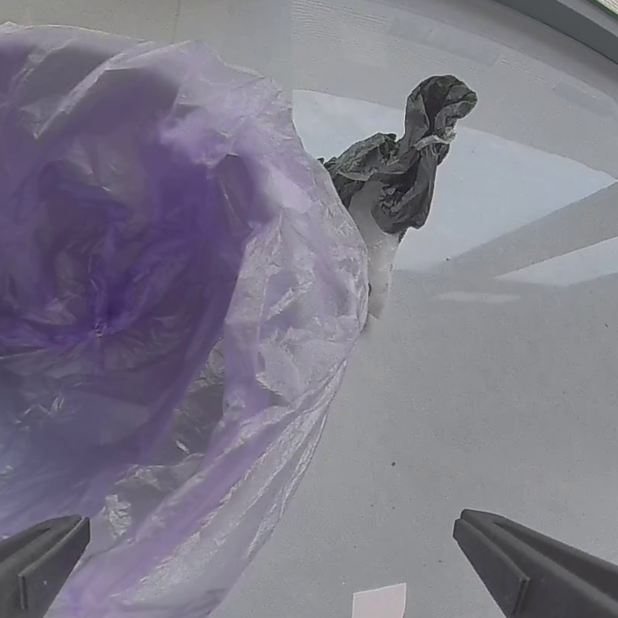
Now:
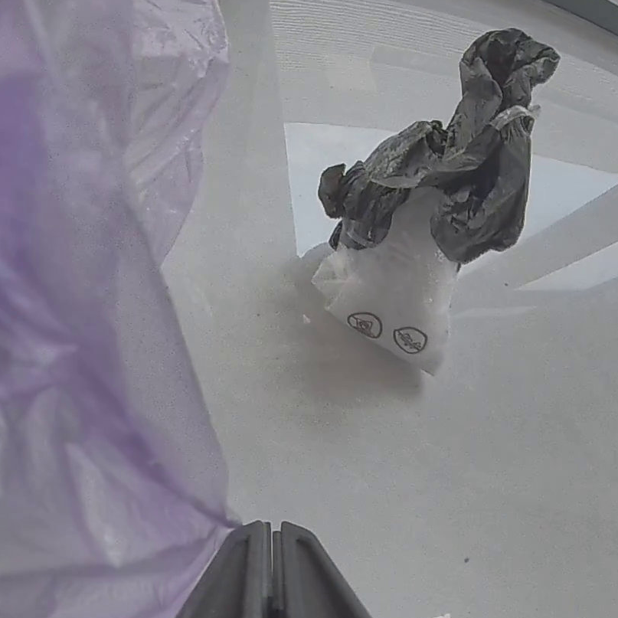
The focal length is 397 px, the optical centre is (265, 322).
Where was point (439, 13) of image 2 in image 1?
[437, 25]
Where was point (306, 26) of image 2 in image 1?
[318, 34]
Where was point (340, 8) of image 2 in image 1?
[348, 18]
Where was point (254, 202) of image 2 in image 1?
hidden
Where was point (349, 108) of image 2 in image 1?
[343, 107]
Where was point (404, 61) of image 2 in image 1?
[394, 70]
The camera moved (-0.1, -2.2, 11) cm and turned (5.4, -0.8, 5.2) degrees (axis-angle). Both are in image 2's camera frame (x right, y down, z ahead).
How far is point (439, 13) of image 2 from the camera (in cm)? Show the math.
Match in image 1: (437, 25)
Lens distortion: too large to triangulate
Depth ≈ 36.7 cm
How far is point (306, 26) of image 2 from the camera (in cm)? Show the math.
Match in image 1: (318, 34)
Lens distortion: too large to triangulate
Depth ≈ 32.9 cm
